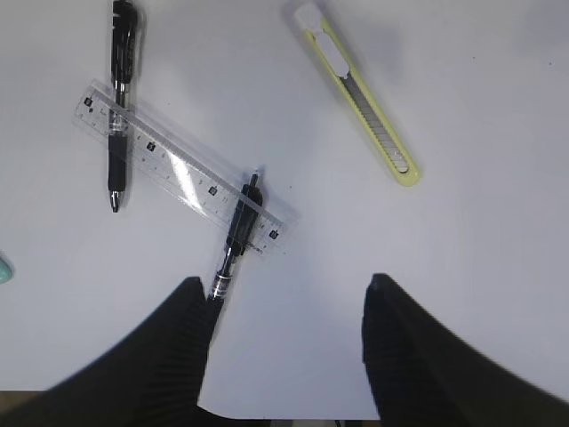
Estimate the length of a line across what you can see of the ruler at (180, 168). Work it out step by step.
True span ≈ 16.1 cm
Endpoints: (81, 97), (280, 240)
Span in pixels = √((280 − 81)² + (240 − 97)²) = 245 px
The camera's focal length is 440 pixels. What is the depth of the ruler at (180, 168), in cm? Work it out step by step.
Distance from the camera = focal length × true span ÷ span in pixels = 440 × 16.1 ÷ 245 = 28.9 cm
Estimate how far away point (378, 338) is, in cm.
10.4
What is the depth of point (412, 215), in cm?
28.6
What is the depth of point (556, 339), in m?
0.290
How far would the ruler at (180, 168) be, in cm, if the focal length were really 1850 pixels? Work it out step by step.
Distance from the camera = focal length × true span ÷ span in pixels = 1850 × 16.1 ÷ 245 = 121.6 cm
